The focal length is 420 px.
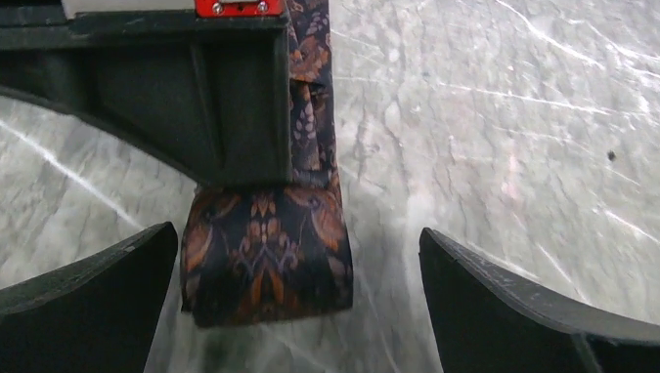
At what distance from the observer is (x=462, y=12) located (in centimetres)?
24.6

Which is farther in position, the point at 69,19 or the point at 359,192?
the point at 359,192

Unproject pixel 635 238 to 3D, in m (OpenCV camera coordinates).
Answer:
(0.134, 0.023, 0.189)

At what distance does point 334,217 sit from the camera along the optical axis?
133 mm

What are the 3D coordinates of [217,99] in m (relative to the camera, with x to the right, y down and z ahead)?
(-0.033, -0.026, 0.122)

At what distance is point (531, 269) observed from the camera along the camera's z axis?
17.6cm

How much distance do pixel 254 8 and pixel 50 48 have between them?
0.170 ft

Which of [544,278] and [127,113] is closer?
[127,113]

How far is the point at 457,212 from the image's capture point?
0.18 meters

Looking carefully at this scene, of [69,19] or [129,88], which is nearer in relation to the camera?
[69,19]

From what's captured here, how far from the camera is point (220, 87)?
0.395 feet

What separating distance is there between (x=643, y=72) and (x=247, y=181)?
0.23m

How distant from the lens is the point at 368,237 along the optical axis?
0.17 metres

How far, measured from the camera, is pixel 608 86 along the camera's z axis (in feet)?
0.76

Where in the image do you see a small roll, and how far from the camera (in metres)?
(266, 253), 0.121 metres

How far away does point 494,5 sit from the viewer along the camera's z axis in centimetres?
25.3

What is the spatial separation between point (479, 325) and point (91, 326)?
87 millimetres

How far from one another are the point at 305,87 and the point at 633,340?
0.501ft
